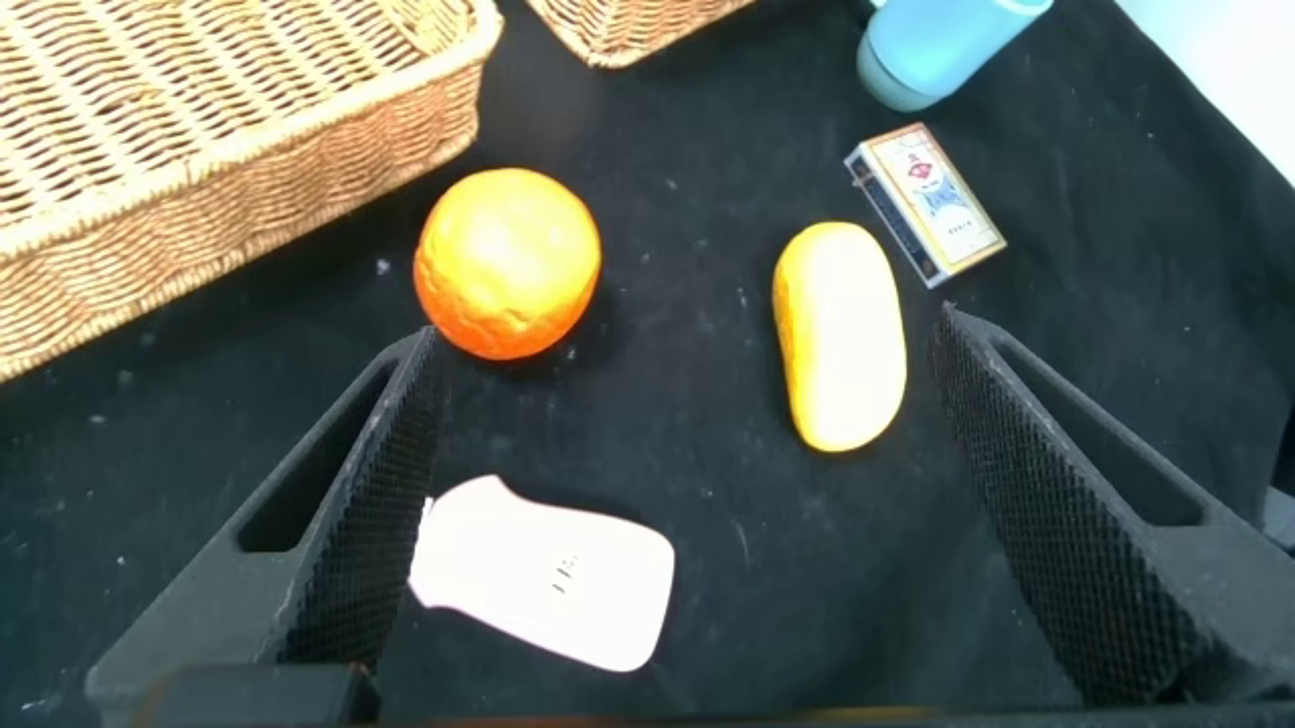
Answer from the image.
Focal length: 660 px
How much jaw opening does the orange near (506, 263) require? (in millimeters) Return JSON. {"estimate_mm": 67}
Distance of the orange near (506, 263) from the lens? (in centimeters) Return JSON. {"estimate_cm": 23.5}
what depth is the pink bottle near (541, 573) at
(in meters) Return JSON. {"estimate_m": 0.235}
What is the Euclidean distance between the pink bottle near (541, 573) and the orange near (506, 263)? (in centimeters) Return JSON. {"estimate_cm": 11.2}
